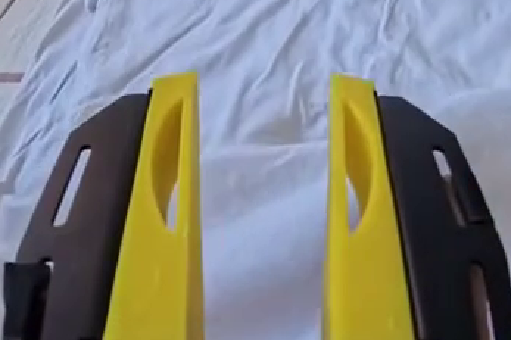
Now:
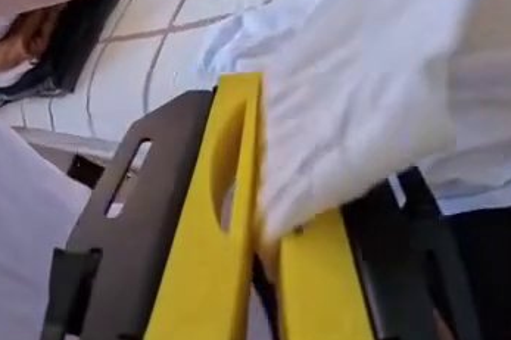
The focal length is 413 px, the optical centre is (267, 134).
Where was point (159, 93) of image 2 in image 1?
out of view
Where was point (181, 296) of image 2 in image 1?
moved
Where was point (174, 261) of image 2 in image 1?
moved
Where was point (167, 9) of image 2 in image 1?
out of view
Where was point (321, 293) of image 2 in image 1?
moved
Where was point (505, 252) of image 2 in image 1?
out of view
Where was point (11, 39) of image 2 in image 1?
out of view
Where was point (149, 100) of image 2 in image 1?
out of view
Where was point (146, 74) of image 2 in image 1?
out of view
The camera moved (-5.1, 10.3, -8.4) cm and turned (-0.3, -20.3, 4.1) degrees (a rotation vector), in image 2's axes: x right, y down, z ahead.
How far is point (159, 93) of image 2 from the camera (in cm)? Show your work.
In image 1: out of view, so can't triangulate
Depth ~ 55.8 cm
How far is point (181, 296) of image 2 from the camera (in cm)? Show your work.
In image 1: it moved, so can't triangulate
Depth ~ 6.8 cm
